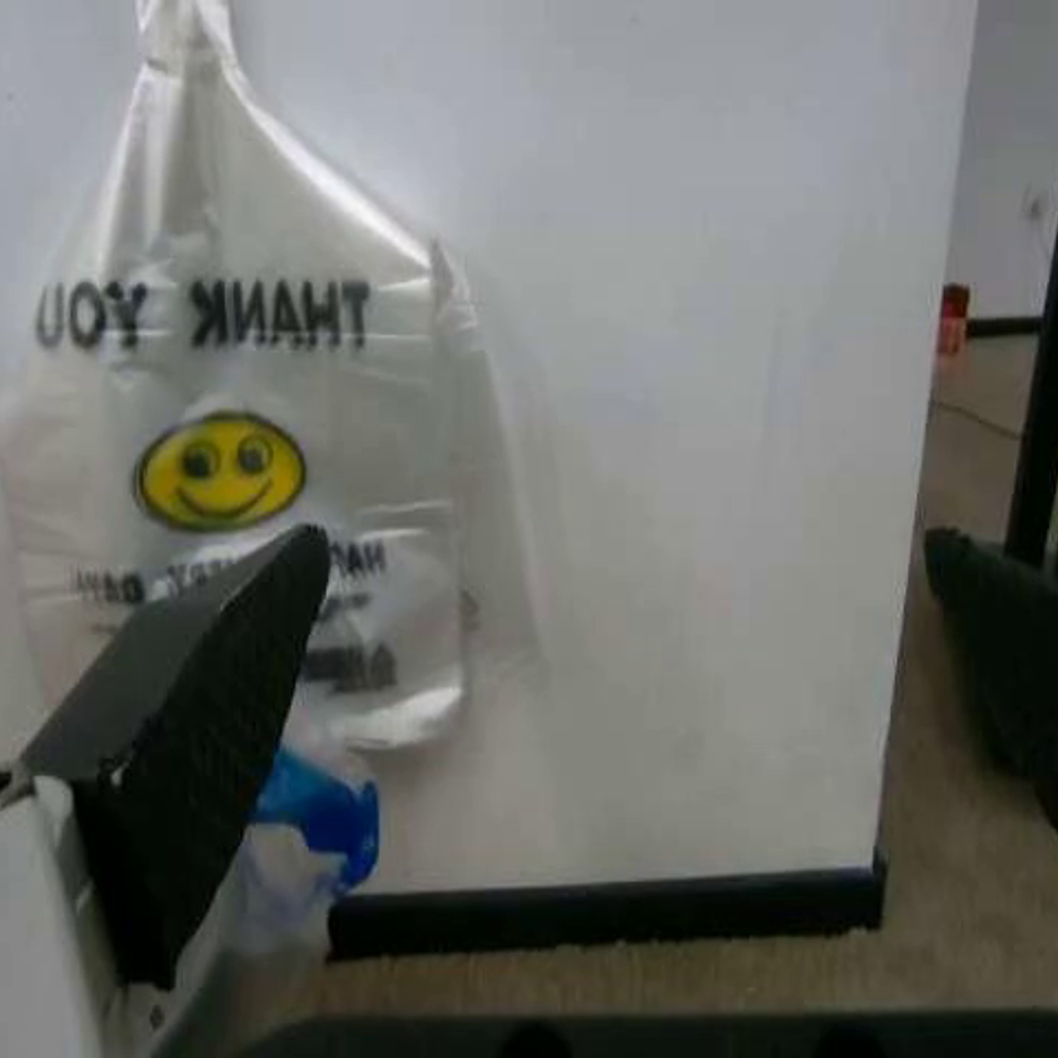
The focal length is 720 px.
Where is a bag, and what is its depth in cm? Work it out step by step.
Location: (230, 375)
Edge pixels: (13, 366), (451, 377)
Apparent size = √((451 - 13)² + (377 - 366)²) = 438 px
Actual size ≈ 29.6 cm
Depth = focal length × actual size / apparent size = 720 × 29.6 / 438 = 48.7 cm
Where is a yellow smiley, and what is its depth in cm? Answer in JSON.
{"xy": [230, 468], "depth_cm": 51.0}
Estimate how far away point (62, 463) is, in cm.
48.2
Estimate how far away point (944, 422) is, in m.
1.950
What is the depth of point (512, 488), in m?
0.519
